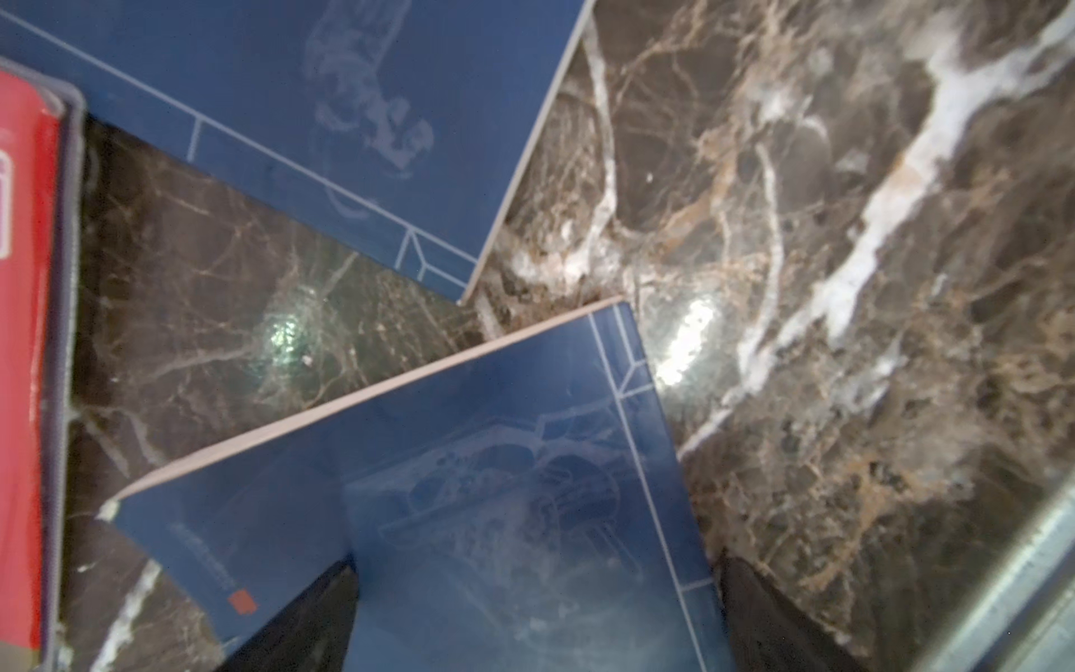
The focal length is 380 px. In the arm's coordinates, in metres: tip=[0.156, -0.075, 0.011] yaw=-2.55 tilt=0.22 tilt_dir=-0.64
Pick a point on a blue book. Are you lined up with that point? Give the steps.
Blue book: at (487, 479)
Going straight down, the gripper lands at: (529, 551)
Error right in the picture: about -0.009 m
Error up in the picture: about 0.021 m
Picture right, in the arm's axes = (cos(yaw), sin(yaw)) = (cos(-2.55), sin(-2.55)) = (-0.830, -0.558)
Picture up, in the arm's axes = (-sin(yaw), cos(yaw)) = (0.558, -0.830)
Move = error right * picture right + error up * picture up = -0.009 * (-0.830, -0.558) + 0.021 * (0.558, -0.830) = (0.019, -0.012) m
New position = tip + move = (0.156, -0.075) + (0.019, -0.012) = (0.175, -0.087) m
Length of the move = sqrt(0.019^2 + (-0.012)^2) = 0.022 m
Lined up (within 0.02 m)? 0.022 >= 0.02, so no
